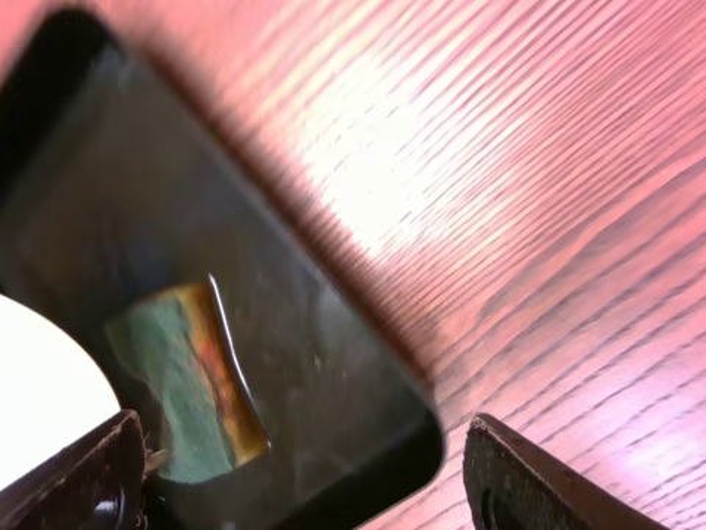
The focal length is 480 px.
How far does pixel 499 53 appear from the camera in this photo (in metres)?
0.206

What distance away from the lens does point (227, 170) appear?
0.775 ft

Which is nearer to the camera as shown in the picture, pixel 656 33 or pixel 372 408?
pixel 656 33

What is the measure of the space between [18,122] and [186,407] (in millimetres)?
177

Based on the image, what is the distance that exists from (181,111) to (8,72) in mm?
86

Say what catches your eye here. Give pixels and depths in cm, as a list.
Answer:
- green-and-yellow sponge (189,386): 22.8 cm

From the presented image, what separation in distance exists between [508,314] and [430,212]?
2.22 inches

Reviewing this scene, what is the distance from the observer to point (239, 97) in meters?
0.233

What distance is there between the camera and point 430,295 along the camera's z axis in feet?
0.738

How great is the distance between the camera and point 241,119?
23.4 cm

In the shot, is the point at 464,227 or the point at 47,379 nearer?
the point at 47,379

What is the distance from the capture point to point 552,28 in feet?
0.658

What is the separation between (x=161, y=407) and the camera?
9.22 inches

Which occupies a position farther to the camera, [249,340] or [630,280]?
[249,340]

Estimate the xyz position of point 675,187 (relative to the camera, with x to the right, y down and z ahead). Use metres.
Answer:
(0.125, -0.030, 0.199)

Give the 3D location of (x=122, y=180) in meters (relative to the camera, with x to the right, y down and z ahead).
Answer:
(-0.127, -0.047, 0.250)

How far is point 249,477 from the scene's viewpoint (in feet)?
0.839

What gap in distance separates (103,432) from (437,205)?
172 mm
